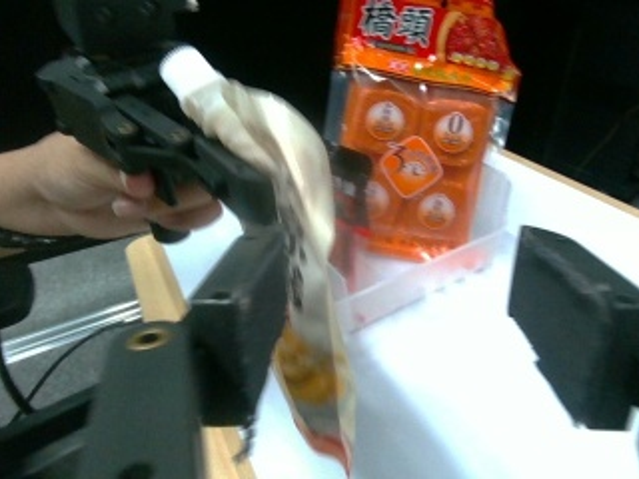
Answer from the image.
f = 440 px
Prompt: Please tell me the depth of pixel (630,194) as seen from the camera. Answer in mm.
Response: 1549

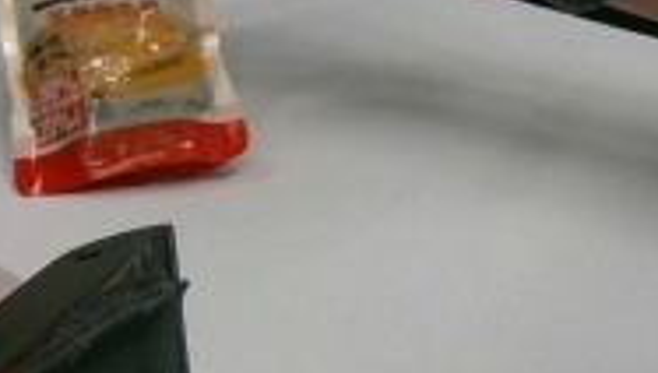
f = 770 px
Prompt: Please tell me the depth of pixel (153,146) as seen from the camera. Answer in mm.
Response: 333

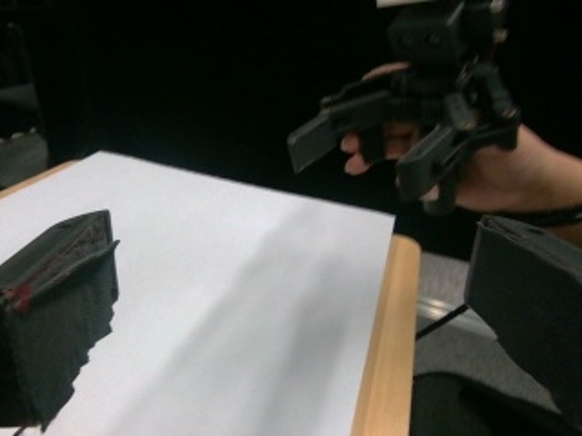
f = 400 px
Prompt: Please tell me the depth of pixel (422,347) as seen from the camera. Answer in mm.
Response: 1263

